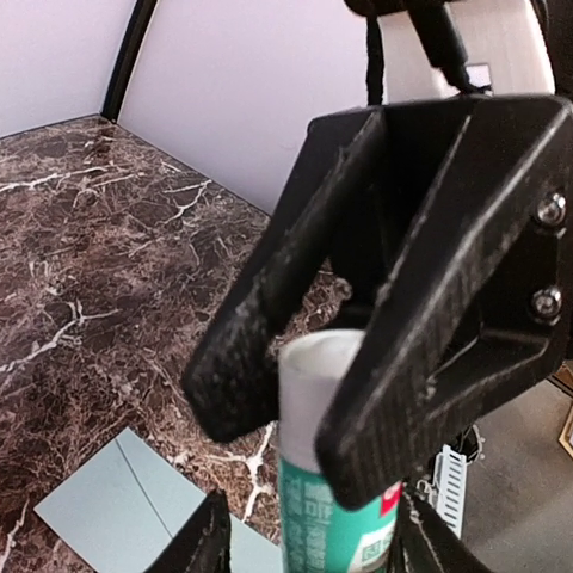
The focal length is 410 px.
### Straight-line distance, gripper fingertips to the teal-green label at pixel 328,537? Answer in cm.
3.3 centimetres away.

